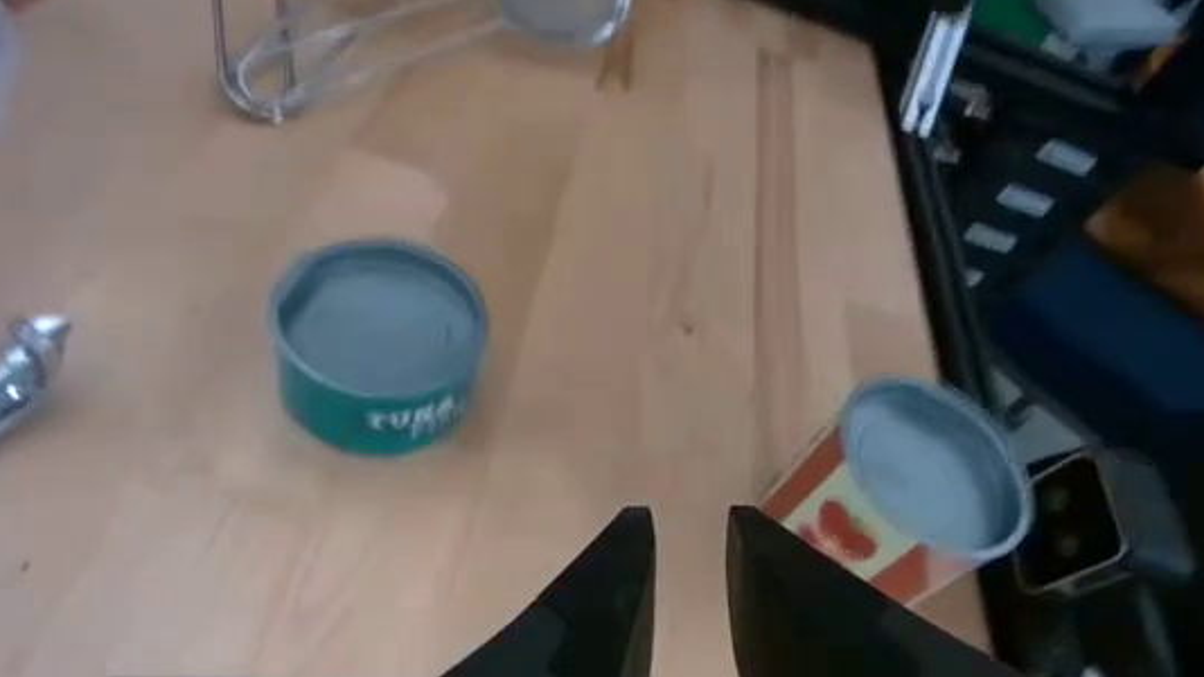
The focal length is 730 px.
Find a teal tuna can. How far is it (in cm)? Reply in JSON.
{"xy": [377, 308], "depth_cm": 23.2}
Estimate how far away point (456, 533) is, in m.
0.223
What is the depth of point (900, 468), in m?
0.222
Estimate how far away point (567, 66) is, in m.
0.407
